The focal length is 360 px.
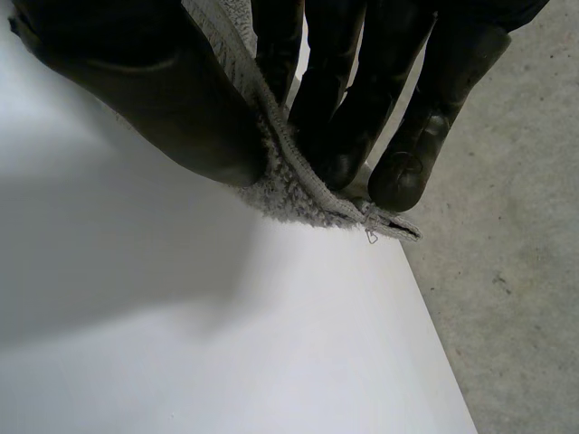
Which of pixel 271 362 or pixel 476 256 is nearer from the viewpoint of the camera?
pixel 271 362

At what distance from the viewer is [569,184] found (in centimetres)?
44.2

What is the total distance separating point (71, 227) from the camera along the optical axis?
0.120 metres

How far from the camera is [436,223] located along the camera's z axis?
52.1 cm

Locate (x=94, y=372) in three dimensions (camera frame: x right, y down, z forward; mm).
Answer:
(-59, 49, 109)

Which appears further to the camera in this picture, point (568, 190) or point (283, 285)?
point (568, 190)

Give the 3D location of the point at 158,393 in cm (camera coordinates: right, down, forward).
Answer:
(-4.4, 6.2, 12.3)

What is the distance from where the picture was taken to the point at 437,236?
1.709 feet

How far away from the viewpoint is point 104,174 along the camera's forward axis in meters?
0.139

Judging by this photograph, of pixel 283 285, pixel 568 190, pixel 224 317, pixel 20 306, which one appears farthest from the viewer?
pixel 568 190

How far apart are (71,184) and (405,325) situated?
0.369 meters

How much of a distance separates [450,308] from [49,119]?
53.1 centimetres

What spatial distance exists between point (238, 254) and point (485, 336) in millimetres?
452

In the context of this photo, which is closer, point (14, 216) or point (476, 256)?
point (14, 216)

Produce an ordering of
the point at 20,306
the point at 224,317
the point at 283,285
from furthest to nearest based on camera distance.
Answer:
the point at 283,285
the point at 224,317
the point at 20,306

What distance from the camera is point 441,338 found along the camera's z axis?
0.519 m

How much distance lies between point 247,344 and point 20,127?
0.126 metres

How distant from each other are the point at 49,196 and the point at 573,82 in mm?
563

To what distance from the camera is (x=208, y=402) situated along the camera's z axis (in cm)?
13.8

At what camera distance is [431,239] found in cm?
52.5

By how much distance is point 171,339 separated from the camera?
0.135 meters

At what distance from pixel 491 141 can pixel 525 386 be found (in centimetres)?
33.1

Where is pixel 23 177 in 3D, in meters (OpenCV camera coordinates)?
(-0.085, -0.012, 0.114)
